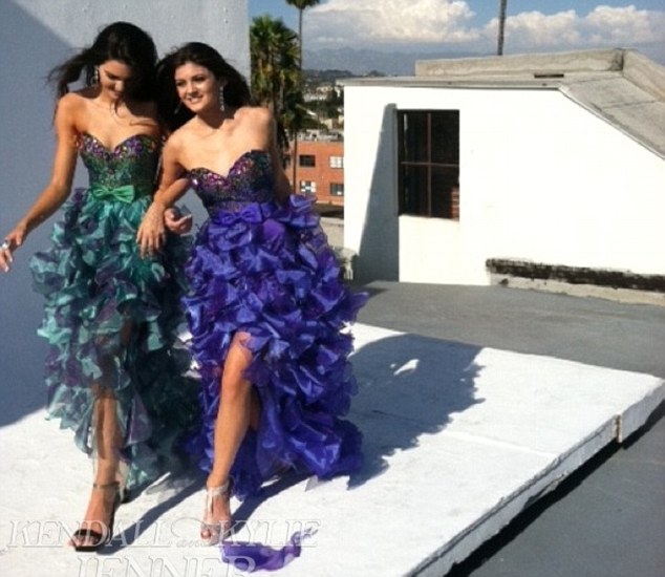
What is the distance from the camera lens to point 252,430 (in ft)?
9.59

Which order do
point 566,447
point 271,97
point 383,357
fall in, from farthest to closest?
point 271,97
point 383,357
point 566,447

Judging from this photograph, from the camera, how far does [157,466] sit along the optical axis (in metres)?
3.00

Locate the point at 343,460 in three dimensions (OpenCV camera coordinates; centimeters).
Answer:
(4, 57, 304)

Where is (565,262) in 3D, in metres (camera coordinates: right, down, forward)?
(2.04, -0.22, 8.00)

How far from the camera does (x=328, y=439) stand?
300 cm

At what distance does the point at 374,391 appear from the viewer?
394 centimetres

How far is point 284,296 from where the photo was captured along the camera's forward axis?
8.80 ft

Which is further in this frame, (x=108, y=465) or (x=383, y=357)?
(x=383, y=357)

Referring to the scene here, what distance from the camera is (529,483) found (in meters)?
3.02

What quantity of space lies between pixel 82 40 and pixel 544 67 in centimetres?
758

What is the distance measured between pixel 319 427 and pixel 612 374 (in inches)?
68.0

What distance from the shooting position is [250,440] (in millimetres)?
2939

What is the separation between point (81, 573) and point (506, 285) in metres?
6.36

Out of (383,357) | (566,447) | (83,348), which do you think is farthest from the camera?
(383,357)

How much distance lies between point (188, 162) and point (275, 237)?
34 centimetres

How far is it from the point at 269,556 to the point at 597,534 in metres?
1.18

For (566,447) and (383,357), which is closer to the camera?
(566,447)

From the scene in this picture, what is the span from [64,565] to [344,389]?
102 centimetres

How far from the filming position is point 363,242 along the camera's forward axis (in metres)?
10.8

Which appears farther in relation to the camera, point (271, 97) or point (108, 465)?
point (271, 97)

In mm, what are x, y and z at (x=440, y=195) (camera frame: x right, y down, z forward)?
(1145, -989, 9758)

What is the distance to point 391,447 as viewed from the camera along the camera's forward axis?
10.9 ft
